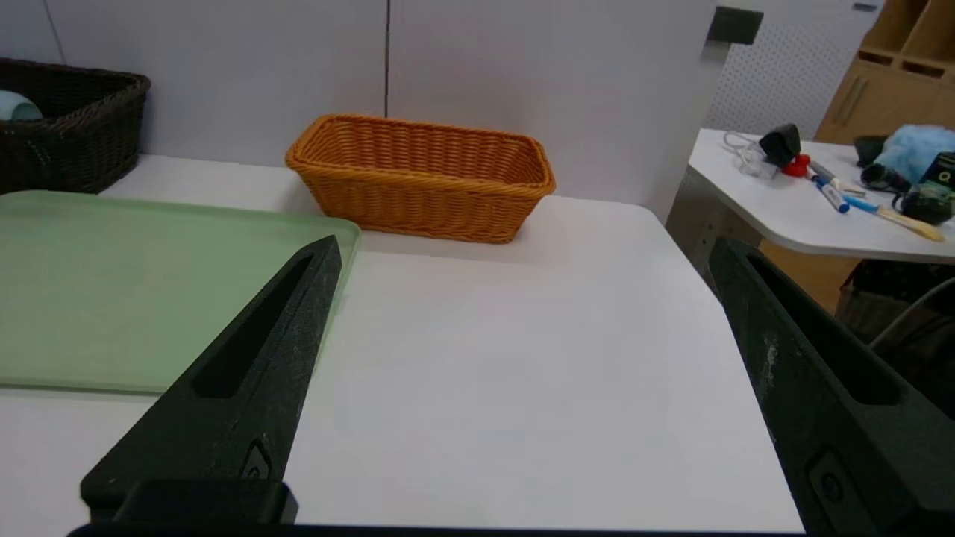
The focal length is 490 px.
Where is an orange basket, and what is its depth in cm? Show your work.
Pixel: (424, 194)
Edges: (286, 162), (549, 195)
Apparent size = sqrt((549 - 286)^2 + (195 - 162)^2) = 265 px
Physical size: about 27.5 cm
Depth = focal length * physical size / apparent size = 490 * 27.5 / 265 = 50.8 cm
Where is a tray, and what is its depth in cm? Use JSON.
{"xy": [111, 283], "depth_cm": 42.8}
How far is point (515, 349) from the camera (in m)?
0.430
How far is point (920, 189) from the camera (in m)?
0.910
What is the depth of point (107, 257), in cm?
46.0
